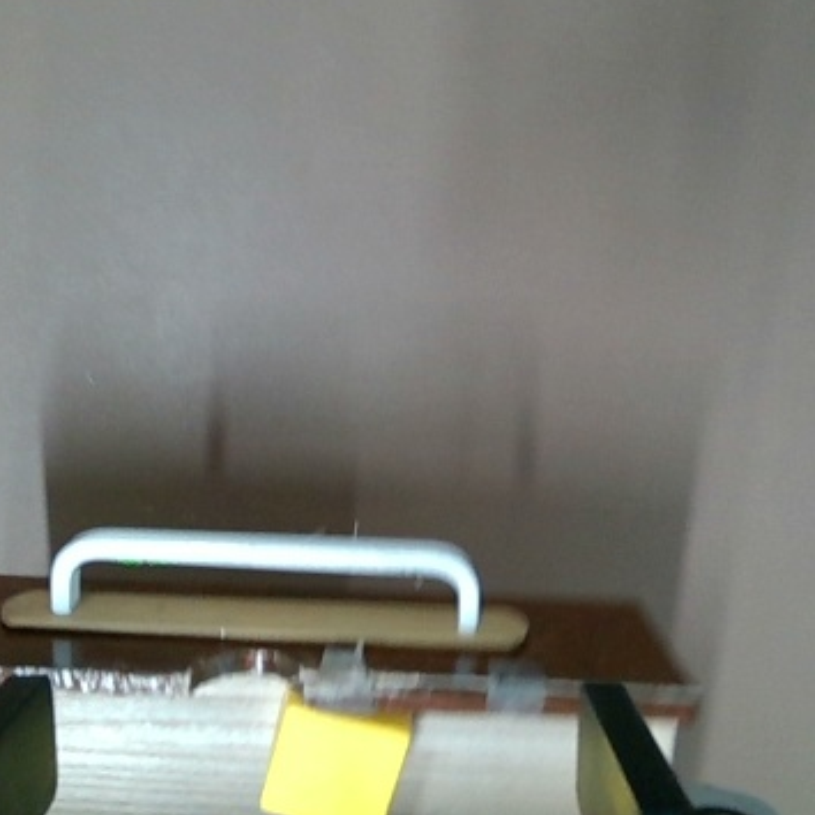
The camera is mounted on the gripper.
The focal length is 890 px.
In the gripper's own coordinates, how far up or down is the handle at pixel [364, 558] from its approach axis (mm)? Down 35mm.
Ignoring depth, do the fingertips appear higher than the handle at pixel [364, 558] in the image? No.
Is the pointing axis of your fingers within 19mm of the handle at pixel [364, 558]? No.
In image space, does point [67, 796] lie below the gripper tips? Yes.
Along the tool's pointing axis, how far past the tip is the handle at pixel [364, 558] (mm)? 192mm.
